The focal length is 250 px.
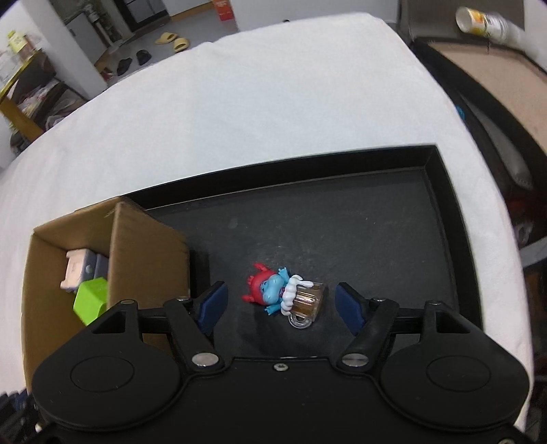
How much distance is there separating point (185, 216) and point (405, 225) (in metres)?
0.202

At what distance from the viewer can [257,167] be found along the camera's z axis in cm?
20.5

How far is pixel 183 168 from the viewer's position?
271 mm

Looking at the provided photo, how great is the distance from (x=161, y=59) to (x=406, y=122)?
70.17 inches

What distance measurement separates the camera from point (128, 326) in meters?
0.067

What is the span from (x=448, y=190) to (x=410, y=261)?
6.5 cm

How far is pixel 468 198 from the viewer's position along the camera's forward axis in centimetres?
18.8

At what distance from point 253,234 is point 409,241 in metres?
0.130

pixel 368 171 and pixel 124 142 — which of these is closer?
pixel 368 171

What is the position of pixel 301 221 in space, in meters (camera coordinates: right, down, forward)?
(0.017, -0.004, 0.211)

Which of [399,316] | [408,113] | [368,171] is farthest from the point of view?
[408,113]

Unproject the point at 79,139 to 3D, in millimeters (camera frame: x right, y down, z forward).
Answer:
(-421, -182, 382)

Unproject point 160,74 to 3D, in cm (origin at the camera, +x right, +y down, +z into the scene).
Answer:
(-23.4, -29.5, 39.0)

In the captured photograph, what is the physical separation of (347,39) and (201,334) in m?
0.437

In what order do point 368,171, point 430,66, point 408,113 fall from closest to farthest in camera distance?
point 368,171, point 408,113, point 430,66

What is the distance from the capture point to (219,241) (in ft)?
0.722

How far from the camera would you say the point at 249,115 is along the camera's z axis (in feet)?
0.925

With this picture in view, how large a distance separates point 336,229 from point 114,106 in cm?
48.9

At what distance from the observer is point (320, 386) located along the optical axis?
4.8 centimetres

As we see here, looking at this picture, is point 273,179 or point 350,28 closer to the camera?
point 273,179

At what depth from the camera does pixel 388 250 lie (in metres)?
0.189

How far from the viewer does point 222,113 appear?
0.966ft
